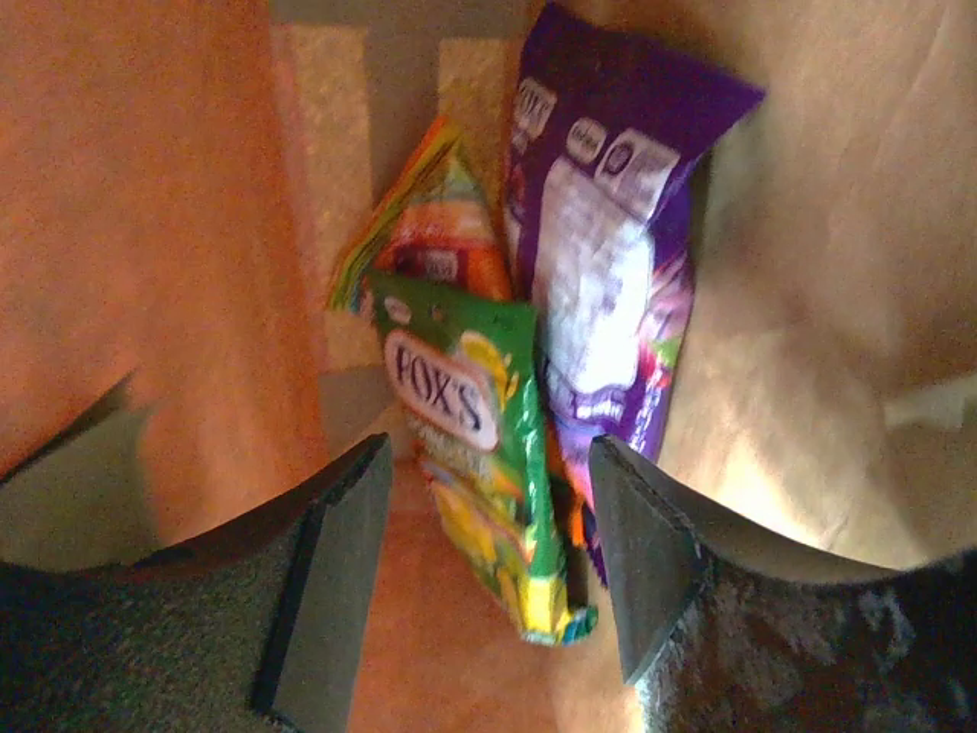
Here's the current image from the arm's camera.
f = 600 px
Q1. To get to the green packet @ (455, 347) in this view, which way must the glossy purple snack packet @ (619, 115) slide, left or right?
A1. left

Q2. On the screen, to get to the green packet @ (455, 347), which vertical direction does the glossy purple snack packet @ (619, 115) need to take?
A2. down

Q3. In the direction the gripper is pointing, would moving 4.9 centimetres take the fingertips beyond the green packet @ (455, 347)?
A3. no

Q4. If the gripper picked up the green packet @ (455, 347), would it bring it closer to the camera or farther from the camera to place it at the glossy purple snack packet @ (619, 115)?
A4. closer

